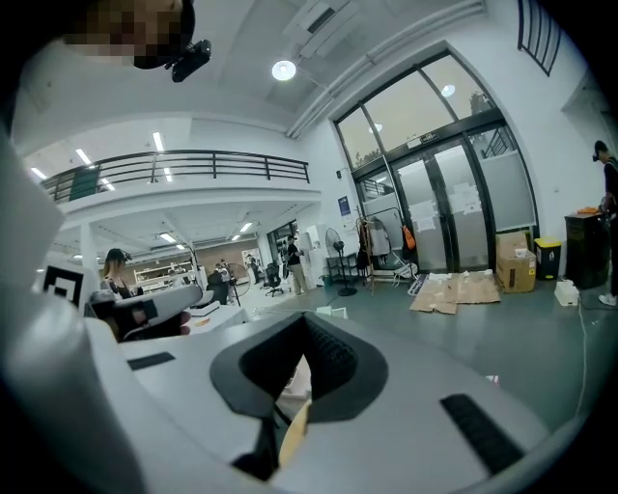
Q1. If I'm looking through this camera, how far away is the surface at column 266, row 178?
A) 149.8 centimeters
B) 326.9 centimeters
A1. B) 326.9 centimeters

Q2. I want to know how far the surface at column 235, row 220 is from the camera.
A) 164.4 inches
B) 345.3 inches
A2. A) 164.4 inches

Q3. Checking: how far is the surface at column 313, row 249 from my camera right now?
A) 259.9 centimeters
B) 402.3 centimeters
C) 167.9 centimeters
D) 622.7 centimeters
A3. B) 402.3 centimeters

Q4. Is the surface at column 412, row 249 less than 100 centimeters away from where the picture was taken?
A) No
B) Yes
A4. A) No

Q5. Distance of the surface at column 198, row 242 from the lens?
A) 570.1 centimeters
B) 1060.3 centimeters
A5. A) 570.1 centimeters

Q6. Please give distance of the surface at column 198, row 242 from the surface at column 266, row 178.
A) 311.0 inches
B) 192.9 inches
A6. B) 192.9 inches

